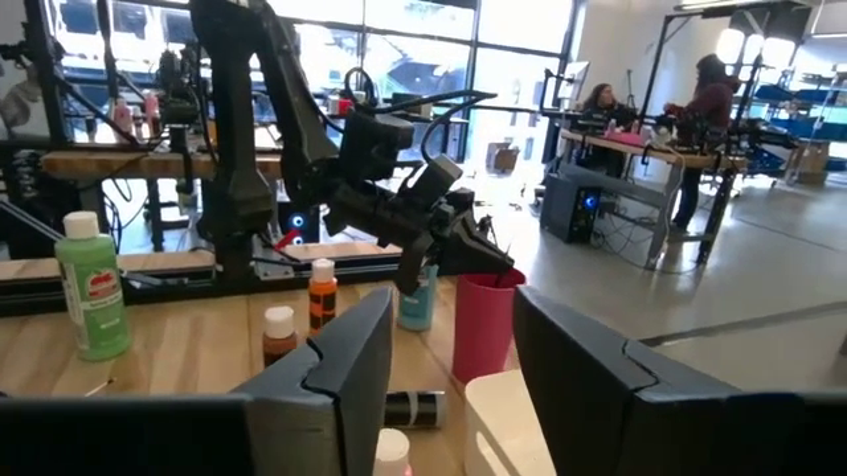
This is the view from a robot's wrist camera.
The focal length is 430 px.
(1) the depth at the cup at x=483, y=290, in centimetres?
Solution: 44.4 centimetres from the camera.
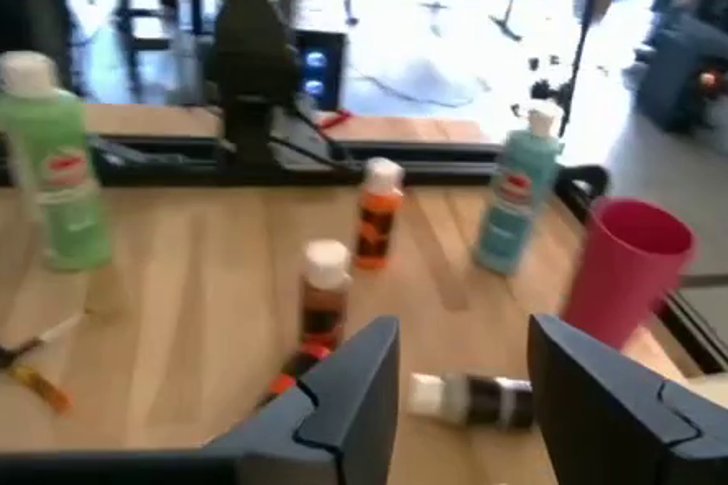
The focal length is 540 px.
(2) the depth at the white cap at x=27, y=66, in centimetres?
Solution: 34.3 centimetres from the camera.
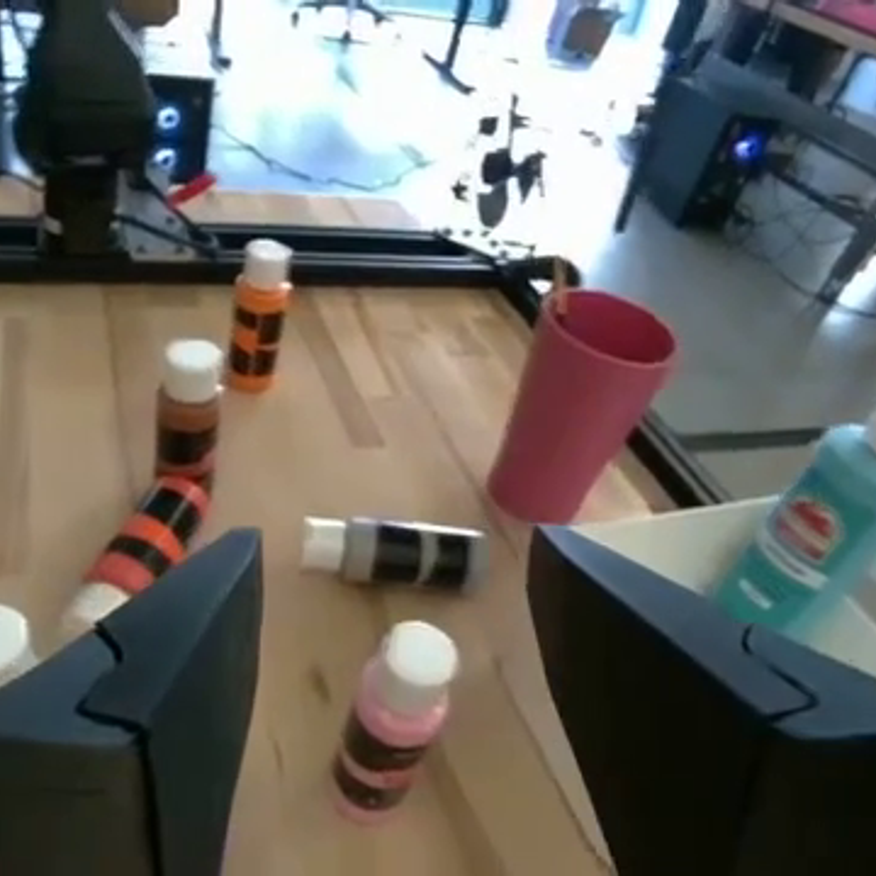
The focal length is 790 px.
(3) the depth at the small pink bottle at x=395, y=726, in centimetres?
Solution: 28.5 centimetres from the camera.
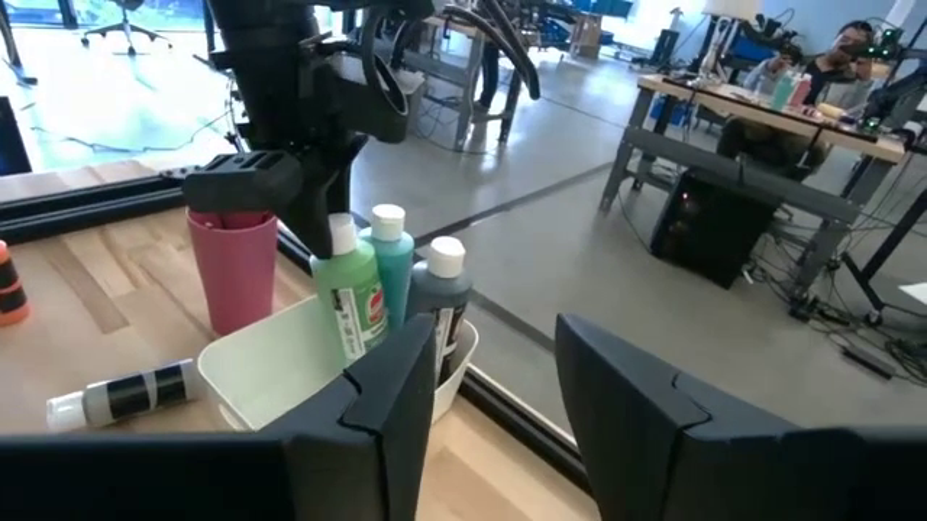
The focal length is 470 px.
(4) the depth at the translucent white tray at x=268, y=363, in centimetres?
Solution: 40.2 centimetres from the camera.
